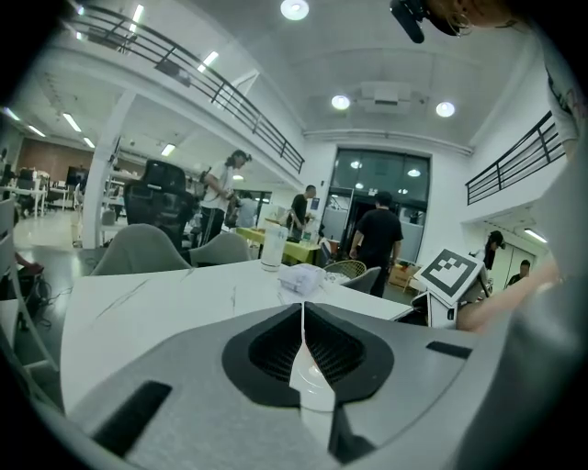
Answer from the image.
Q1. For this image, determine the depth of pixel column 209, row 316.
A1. 0.22 meters

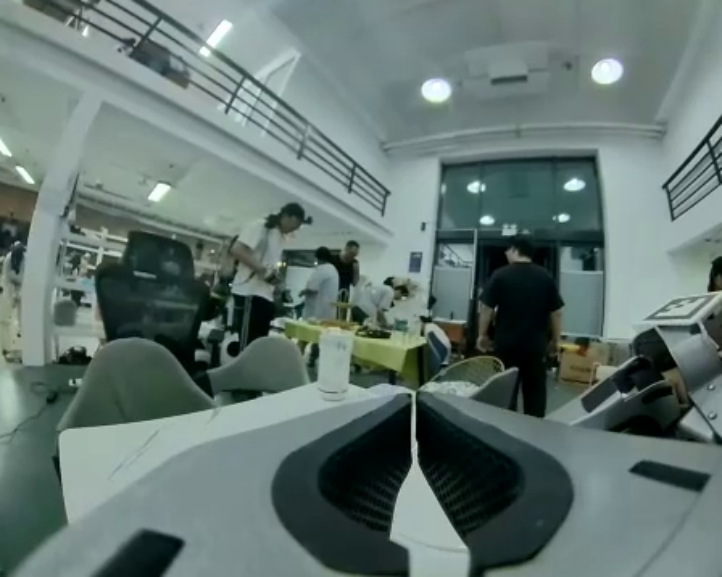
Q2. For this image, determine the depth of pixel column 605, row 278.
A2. 3.25 meters

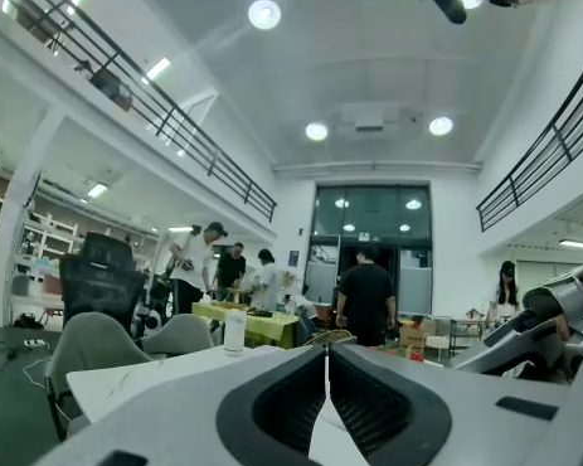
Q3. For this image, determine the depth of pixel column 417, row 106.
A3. 3.58 meters

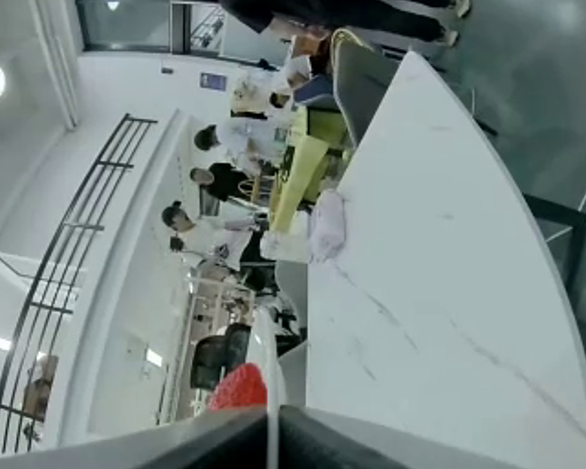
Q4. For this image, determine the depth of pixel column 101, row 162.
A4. 4.30 meters

